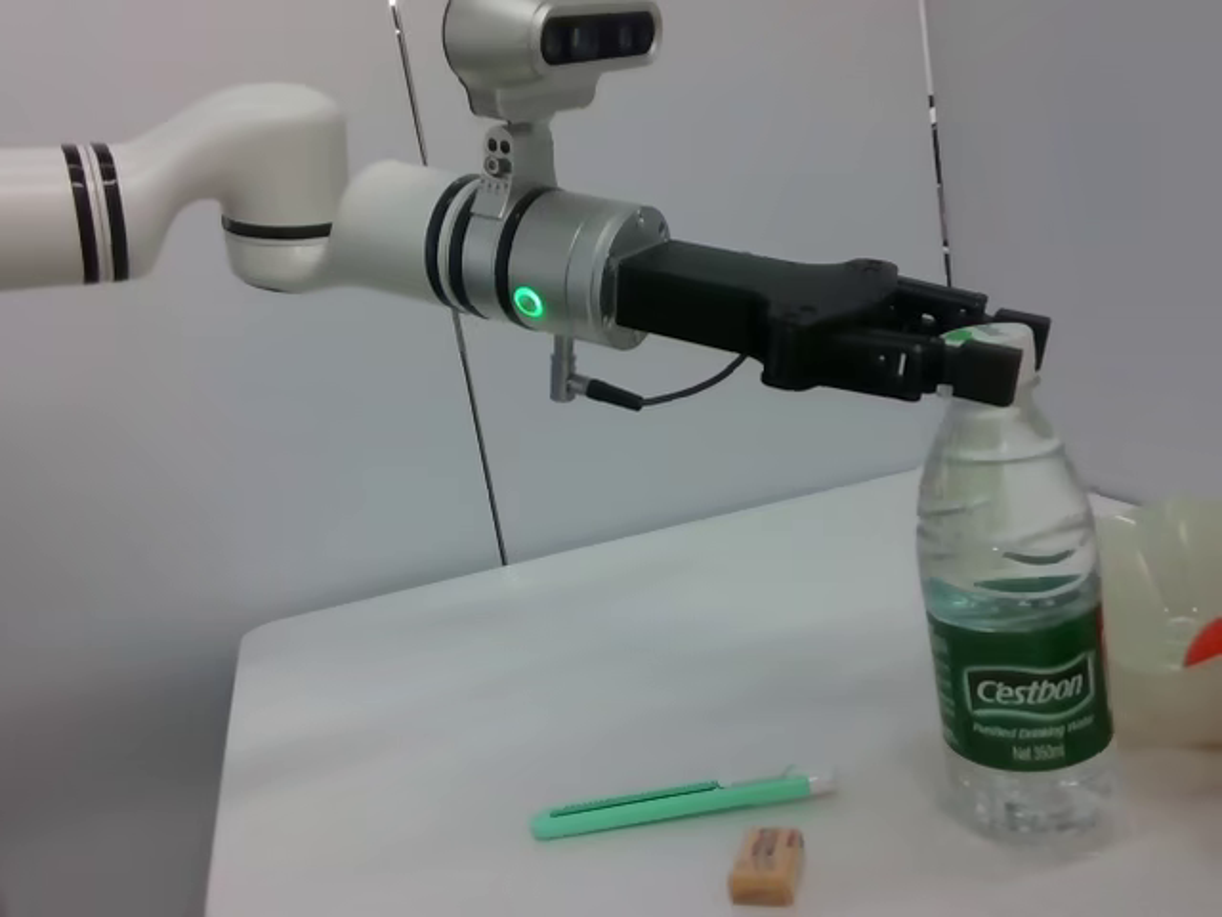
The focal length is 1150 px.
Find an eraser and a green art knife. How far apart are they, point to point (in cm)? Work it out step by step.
Eraser: at (764, 864), depth ≈ 41.4 cm
Green art knife: at (678, 805), depth ≈ 47.7 cm
Offset in the image plane ≈ 2.8 cm
Depth offset = 47.7 - 41.4 = 6.3 cm
Total distance = √(offset in the image plane² + depth offset²) = √(2.8² + 6.3²) = 6.9 cm
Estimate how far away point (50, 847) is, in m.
0.838
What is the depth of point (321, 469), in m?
0.844
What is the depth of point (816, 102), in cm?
89.2
